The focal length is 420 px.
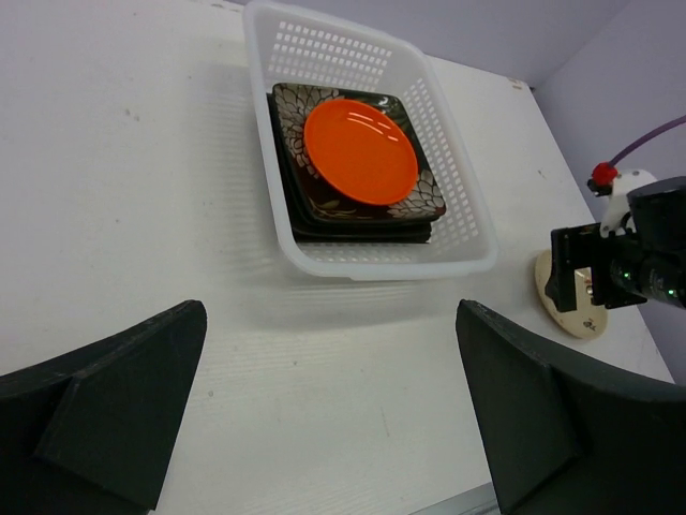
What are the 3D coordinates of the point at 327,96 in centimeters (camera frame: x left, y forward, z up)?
(2.2, 51.1, 20.5)

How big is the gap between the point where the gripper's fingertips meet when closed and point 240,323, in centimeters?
28.1

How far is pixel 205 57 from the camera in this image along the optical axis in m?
0.533

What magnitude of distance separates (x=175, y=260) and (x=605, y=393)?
401 mm

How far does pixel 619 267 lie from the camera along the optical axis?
1.434ft

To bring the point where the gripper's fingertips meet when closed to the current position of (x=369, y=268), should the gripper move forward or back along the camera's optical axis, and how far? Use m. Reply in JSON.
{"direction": "forward", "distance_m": 0.227}

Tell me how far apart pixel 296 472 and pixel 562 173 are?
736mm

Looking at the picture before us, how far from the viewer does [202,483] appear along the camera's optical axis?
34.0 centimetres

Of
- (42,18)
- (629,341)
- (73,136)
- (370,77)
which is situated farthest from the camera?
(629,341)

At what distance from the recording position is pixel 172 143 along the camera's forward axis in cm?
46.0

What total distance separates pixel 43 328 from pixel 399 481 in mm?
349

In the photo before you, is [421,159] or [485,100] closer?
[421,159]

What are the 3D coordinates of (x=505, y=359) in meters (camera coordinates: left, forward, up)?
(-0.040, 0.105, -0.024)

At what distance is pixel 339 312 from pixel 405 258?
0.122 meters

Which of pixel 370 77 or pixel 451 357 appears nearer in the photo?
pixel 451 357

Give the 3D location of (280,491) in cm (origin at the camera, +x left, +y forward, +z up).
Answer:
(5.7, 36.3, -19.9)

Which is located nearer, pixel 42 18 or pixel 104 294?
pixel 104 294

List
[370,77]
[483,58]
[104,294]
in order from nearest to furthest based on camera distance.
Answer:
[104,294] < [370,77] < [483,58]

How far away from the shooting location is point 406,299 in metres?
0.512

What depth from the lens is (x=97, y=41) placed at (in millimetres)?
472

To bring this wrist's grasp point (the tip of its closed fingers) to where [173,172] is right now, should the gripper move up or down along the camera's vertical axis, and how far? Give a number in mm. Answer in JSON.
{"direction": "up", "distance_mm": 114}

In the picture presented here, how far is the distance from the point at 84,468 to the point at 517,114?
3.003ft

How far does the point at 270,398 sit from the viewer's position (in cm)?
39.3

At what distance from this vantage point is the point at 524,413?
0.094m

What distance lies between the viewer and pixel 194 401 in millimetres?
363

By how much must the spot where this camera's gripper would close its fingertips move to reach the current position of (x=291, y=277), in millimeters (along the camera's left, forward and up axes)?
(53, 305, 1)

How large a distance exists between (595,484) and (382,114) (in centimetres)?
51.0
